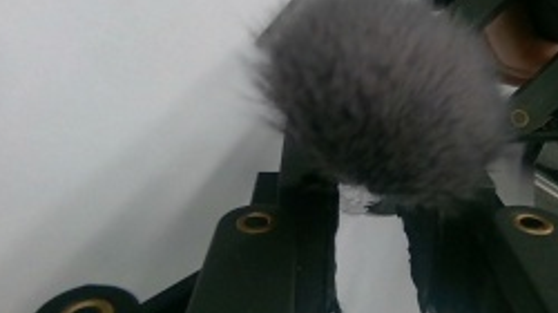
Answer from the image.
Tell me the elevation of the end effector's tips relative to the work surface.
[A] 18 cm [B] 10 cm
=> [B]
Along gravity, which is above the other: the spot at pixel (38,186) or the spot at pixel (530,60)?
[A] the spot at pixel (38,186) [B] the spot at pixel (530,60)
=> [B]
